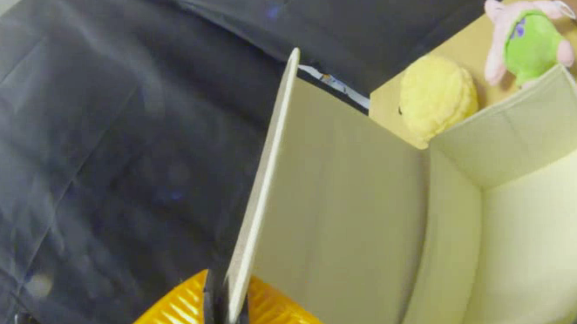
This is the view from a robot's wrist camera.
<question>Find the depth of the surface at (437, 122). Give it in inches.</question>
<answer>17.8</answer>
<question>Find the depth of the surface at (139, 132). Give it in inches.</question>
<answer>23.9</answer>
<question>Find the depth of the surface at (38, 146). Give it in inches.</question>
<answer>18.9</answer>
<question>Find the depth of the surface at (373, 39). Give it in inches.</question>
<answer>31.0</answer>
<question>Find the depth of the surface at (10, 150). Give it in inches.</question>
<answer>17.2</answer>
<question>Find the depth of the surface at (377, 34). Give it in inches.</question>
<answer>30.2</answer>
